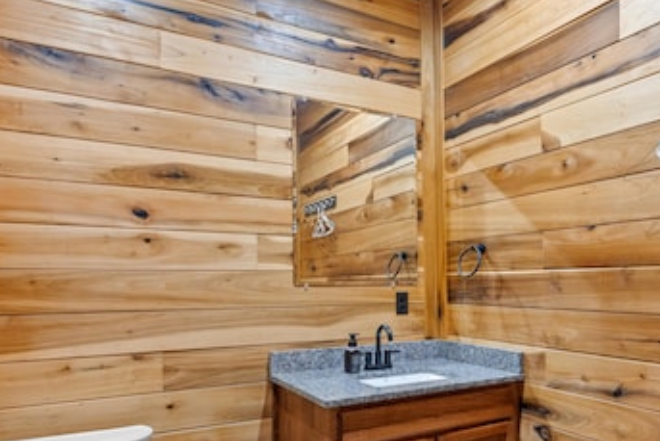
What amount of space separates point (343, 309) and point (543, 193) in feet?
3.41

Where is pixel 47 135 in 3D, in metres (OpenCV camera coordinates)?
(-0.99, -0.29, 2.20)

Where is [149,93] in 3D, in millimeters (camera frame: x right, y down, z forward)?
(-687, -482, 2359)

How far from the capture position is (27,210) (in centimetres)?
215

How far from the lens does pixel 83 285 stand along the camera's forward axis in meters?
2.19

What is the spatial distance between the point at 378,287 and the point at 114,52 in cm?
145

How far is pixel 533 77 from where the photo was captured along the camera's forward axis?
231 cm

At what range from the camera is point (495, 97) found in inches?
99.4

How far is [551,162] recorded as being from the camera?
2.17 metres

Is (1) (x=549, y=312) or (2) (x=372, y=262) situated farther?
(2) (x=372, y=262)

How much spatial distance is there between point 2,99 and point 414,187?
1.70 m

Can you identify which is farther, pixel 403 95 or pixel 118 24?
pixel 403 95

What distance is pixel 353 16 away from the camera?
2.76 m

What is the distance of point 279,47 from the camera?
259cm

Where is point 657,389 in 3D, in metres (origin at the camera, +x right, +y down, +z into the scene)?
(1.09, 0.56, 1.66)

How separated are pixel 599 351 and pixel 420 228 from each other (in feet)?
3.75

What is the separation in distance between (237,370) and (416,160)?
135 centimetres

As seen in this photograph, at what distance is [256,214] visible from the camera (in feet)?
8.08

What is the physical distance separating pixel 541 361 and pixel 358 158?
1.27 m

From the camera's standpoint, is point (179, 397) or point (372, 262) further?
point (372, 262)

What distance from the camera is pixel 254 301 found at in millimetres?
2419
